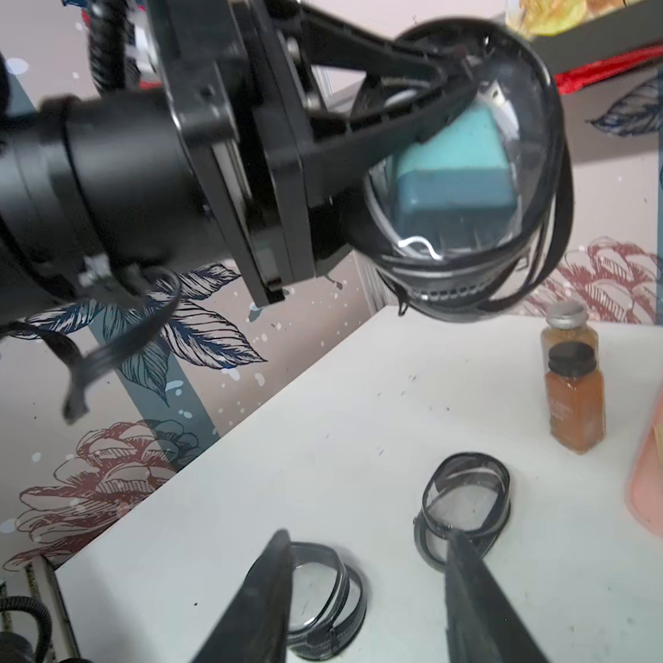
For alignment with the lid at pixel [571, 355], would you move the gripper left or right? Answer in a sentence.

With respect to the fingers, the lid at pixel [571, 355] is located on the right.

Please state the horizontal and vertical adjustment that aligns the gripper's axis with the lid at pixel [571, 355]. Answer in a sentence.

To line the gripper up with the lid at pixel [571, 355] in its own frame, it should move 20.3 cm right and 11.3 cm down.

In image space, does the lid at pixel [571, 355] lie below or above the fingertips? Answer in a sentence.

In the picture, the lid at pixel [571, 355] is above the fingertips.

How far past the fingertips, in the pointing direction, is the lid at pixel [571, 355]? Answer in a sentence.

The along-axis distance from the fingertips to the lid at pixel [571, 355] works out to 28.0 cm.

